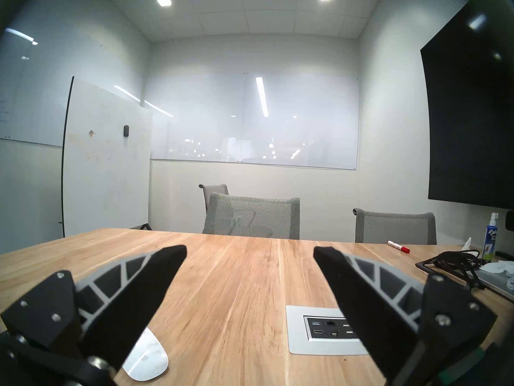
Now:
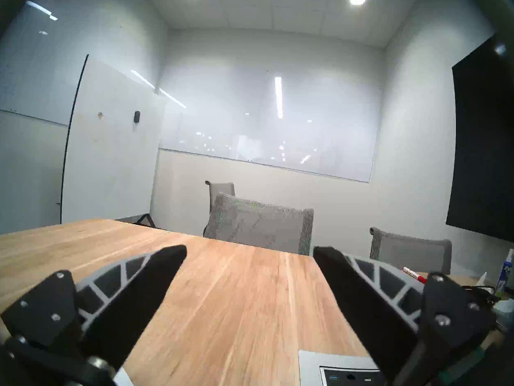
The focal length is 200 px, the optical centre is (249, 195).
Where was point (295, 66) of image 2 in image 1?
[274, 66]
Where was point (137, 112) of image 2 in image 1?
[126, 126]
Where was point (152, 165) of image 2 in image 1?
[146, 176]
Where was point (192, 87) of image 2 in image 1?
[176, 96]
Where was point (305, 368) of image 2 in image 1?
[291, 317]
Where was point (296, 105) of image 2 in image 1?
[279, 103]
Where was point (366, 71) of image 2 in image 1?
[342, 63]
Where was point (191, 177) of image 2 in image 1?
[184, 183]
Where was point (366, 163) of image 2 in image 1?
[351, 152]
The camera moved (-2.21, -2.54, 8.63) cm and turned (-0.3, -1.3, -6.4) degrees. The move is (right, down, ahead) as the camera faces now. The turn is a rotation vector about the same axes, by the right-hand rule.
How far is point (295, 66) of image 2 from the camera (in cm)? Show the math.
Same point in image 1: (274, 66)
Lens distortion: too large to triangulate
Estimated depth ≈ 244.6 cm
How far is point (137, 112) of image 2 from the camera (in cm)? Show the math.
Same point in image 1: (126, 126)
Lens distortion: too large to triangulate
Estimated depth ≈ 208.0 cm
